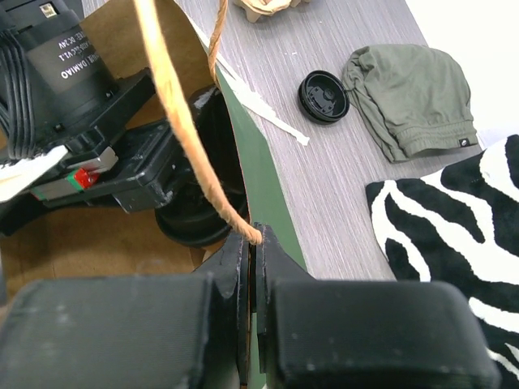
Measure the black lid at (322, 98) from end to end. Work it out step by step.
Actual size ≈ 9.1 cm
Endpoints: (310, 73), (334, 121)
Apparent size = √((334 − 310)² + (121 − 73)²) = 54 px
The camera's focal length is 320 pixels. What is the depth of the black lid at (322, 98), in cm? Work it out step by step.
Distance from the camera = focal length × actual size ÷ apparent size = 320 × 9.1 ÷ 54 = 53.9 cm
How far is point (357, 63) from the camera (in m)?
0.58
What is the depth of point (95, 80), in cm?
15.0
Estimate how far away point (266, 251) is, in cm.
10.4
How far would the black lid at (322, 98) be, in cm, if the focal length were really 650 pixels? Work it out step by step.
Distance from the camera = focal length × actual size ÷ apparent size = 650 × 9.1 ÷ 54 = 109.5 cm
